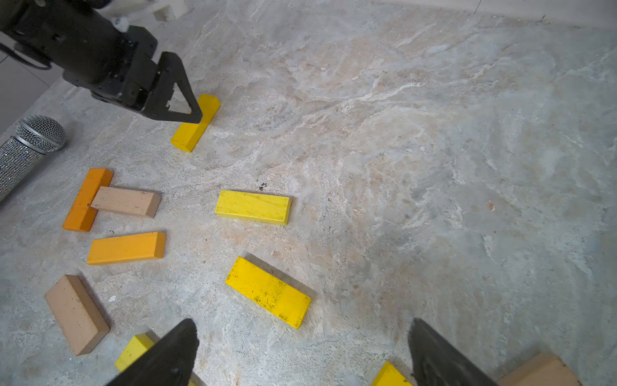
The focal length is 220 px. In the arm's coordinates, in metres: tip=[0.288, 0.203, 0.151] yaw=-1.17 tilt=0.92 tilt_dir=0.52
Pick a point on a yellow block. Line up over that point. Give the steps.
Yellow block: at (264, 208)
Spot straight below the gripper: (319, 320)
Gap right in the picture ≈ -0.062 m
Gap up in the picture ≈ 0.112 m
Picture right, in the arm's axes = (cos(yaw), sin(yaw)) = (cos(-1.17), sin(-1.17)) = (0.390, -0.921)
Picture up, in the arm's axes = (-sin(yaw), cos(yaw)) = (0.921, 0.390)
Move = gap right * picture right + gap up * picture up = -0.062 * (0.390, -0.921) + 0.112 * (0.921, 0.390) = (0.079, 0.101) m
Goal = tip + move = (0.288, 0.203) + (0.079, 0.101) = (0.367, 0.304) m
Distance to move = sqrt(0.079^2 + 0.101^2) = 0.128 m
Lined up before the move (within 0.02 m)? 0.128 >= 0.02, so no
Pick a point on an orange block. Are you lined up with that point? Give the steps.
Orange block: at (80, 217)
Spot straight below the gripper: (319, 320)
Gap right in the picture ≈ -0.326 m
Gap up in the picture ≈ 0.114 m
Picture right, in the arm's axes = (cos(yaw), sin(yaw)) = (cos(-1.17), sin(-1.17)) = (0.390, -0.921)
Picture up, in the arm's axes = (-sin(yaw), cos(yaw)) = (0.921, 0.390)
Move = gap right * picture right + gap up * picture up = -0.326 * (0.390, -0.921) + 0.114 * (0.921, 0.390) = (-0.022, 0.345) m
Goal = tip + move = (0.288, 0.203) + (-0.022, 0.345) = (0.266, 0.548) m
Distance to move = sqrt((-0.022)^2 + 0.345^2) = 0.346 m
Lined up (within 0.02 m)? 0.346 >= 0.02, so no
